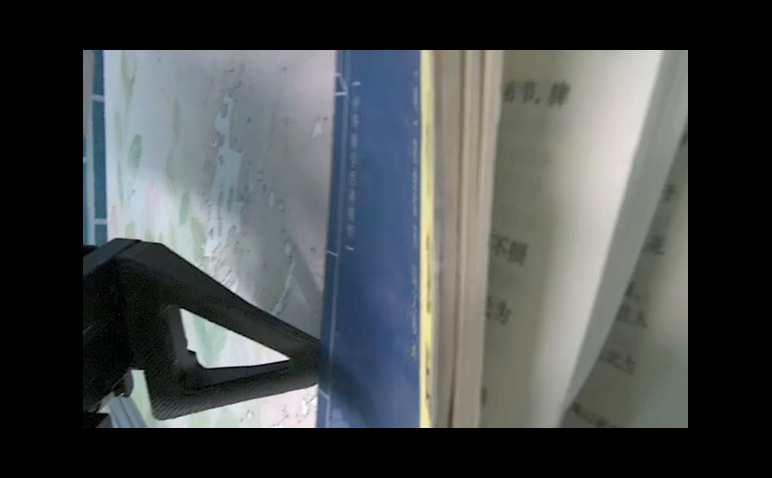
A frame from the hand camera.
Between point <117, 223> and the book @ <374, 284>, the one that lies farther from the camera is point <117, 223>.
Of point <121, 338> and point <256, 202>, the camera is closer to point <121, 338>.
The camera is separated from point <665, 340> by 89 millimeters.
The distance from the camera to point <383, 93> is 147 millimeters.
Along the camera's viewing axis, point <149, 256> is 167 millimeters out.
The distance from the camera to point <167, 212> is 375 millimeters.
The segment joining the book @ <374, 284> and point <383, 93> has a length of 52 millimeters.
